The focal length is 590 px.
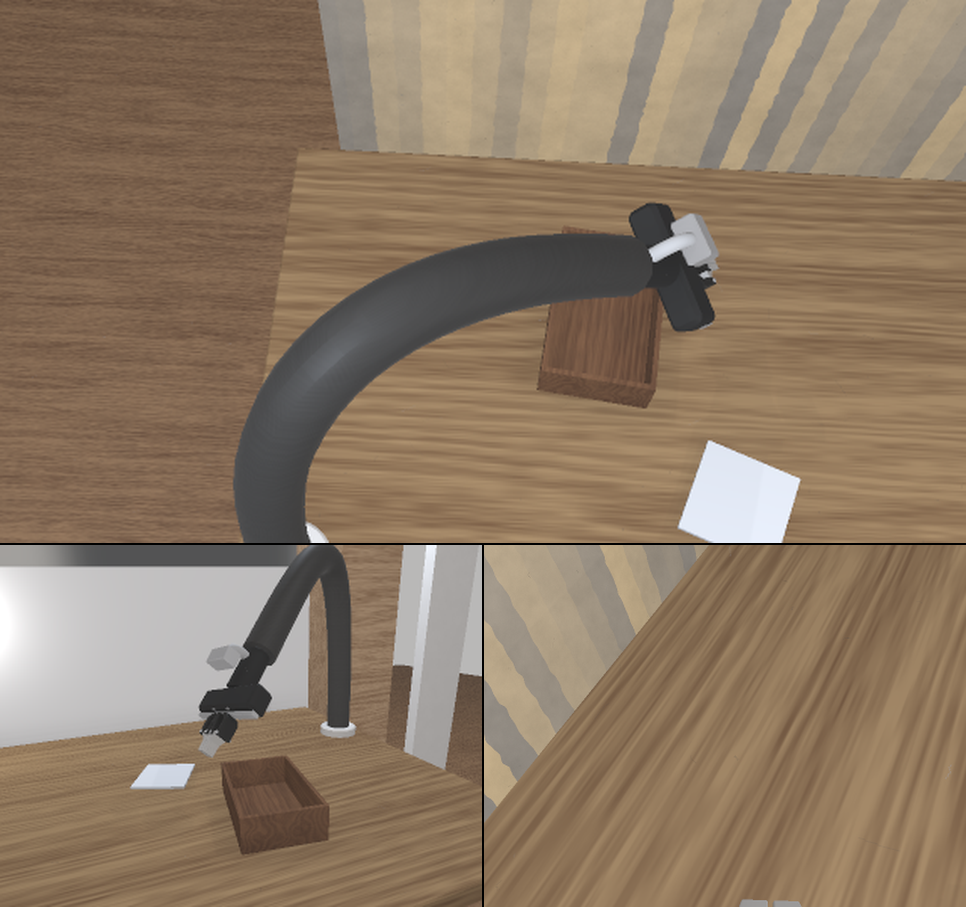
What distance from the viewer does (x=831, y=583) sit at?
41.3 cm

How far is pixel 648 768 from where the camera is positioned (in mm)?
330

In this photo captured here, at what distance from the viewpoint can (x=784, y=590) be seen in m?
0.42

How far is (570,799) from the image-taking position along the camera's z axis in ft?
1.07

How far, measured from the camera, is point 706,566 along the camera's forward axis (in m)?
0.46

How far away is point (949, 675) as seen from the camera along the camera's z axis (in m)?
0.33

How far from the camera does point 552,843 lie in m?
0.31

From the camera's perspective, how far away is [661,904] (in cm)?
27.0
